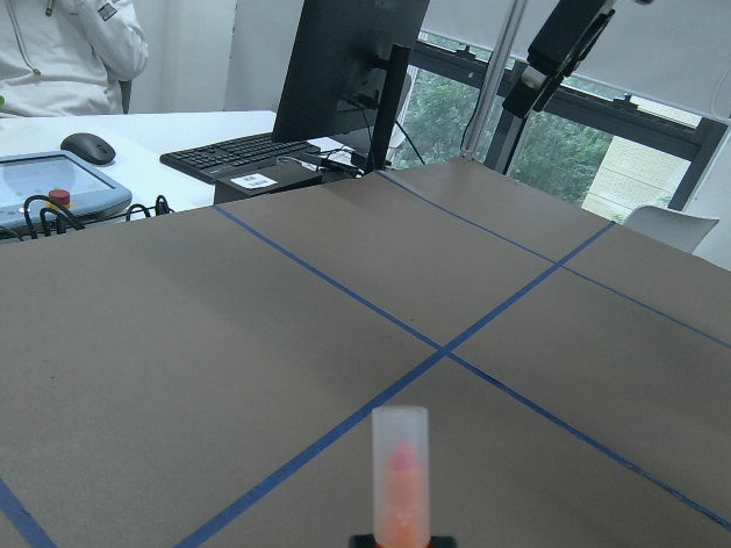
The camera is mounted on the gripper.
[request] From the camera, how far is the surface at (188, 418)?
[reply] That's 42.1 centimeters.
[request] From the camera, how far is the surface at (64, 145)?
[reply] That's 106.8 centimeters.
[request] From the camera, how far is the surface at (131, 181)?
[reply] That's 104.5 centimeters.
[request] From the camera, how far is the surface at (552, 339)?
[reply] That's 67.3 centimeters.
